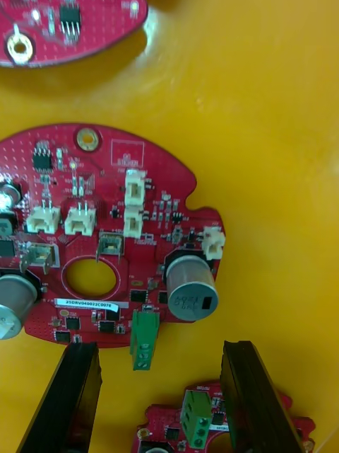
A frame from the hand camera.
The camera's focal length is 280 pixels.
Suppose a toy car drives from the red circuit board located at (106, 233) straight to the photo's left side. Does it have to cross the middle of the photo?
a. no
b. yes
a
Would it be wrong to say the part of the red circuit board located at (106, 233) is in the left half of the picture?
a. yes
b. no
b
